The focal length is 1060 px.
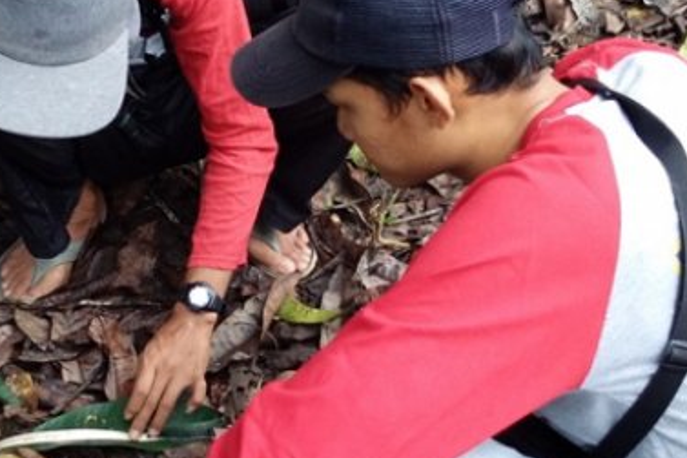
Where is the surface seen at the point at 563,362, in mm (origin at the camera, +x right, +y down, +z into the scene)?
(298, 181, 1457)

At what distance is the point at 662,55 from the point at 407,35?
1.70ft

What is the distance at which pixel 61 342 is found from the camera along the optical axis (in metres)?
2.55

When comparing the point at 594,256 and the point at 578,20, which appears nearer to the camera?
the point at 594,256

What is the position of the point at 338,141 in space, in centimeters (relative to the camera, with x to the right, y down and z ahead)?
(-2, -21, 260)

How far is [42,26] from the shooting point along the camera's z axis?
179 cm

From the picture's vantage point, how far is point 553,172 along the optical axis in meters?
1.45

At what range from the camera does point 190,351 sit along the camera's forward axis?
89.2 inches

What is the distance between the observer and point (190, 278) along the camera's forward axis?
2327 mm

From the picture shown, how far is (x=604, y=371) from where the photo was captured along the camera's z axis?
153 centimetres

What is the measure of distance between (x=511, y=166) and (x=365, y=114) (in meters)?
0.30

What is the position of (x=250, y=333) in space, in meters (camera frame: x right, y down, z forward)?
(-0.23, 0.25, 2.57)

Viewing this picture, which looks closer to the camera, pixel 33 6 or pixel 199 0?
pixel 33 6

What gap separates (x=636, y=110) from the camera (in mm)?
1572

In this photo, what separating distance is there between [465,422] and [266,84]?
25.1 inches

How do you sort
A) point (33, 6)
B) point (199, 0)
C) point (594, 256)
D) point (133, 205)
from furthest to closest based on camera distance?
point (133, 205), point (199, 0), point (33, 6), point (594, 256)

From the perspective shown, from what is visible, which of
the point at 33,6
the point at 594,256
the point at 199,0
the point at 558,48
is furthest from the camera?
the point at 558,48

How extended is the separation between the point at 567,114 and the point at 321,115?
3.35 feet

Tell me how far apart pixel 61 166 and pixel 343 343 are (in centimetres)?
124

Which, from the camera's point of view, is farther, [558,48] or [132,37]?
[558,48]

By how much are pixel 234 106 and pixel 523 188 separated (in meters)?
1.02

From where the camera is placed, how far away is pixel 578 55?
1.93 m

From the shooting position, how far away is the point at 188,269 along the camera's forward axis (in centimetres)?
235
